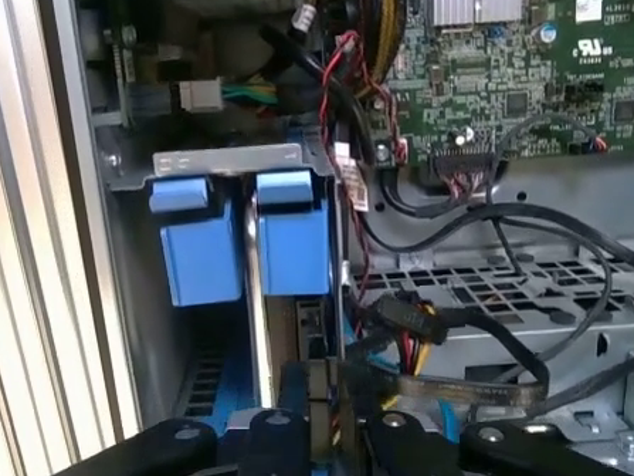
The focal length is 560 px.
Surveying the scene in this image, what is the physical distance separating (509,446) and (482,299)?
0.193m

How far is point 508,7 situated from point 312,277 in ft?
0.634

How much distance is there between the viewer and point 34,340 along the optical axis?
0.355 metres

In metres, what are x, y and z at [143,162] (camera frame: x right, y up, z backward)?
(-0.058, 0.025, -0.184)

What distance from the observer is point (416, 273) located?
32.7cm

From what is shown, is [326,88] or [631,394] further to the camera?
[631,394]

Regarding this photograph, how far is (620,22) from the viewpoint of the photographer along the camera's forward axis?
0.294 meters

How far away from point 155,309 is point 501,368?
0.154 metres

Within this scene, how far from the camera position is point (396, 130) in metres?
0.302

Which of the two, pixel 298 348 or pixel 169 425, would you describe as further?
pixel 298 348

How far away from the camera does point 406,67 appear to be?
29.5 cm

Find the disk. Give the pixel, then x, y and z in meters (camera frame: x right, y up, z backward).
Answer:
(297, 252), at (-0.006, -0.004, -0.175)

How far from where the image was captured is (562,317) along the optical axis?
0.260 metres

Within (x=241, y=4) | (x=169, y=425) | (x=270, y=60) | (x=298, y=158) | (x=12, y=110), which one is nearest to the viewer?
(x=169, y=425)

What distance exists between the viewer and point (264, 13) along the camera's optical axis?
0.910 feet

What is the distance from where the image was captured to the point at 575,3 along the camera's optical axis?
0.290 m

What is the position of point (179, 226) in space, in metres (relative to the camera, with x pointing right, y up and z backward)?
(-0.042, 0.004, -0.170)

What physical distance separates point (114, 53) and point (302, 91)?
0.095 m
